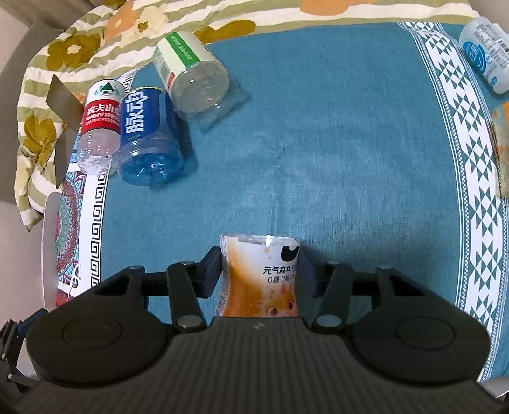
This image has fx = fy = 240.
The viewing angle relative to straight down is 20 degrees.
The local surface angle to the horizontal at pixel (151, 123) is 48 degrees.
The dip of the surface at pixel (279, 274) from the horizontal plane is 44 degrees.
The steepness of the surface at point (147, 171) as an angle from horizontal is 83 degrees.
